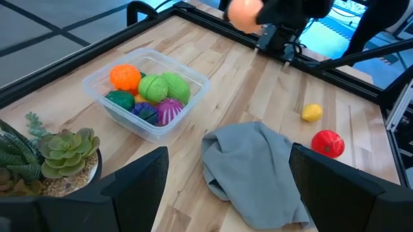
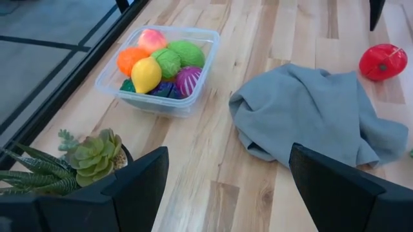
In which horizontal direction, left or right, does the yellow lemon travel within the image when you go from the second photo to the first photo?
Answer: Right.
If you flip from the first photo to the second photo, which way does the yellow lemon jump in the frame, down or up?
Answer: Up.
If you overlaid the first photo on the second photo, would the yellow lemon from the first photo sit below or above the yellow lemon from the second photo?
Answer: Below.
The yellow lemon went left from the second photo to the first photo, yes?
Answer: No.
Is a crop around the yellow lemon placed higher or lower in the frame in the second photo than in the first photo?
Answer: Higher.
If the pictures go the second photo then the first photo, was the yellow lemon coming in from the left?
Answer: Yes.
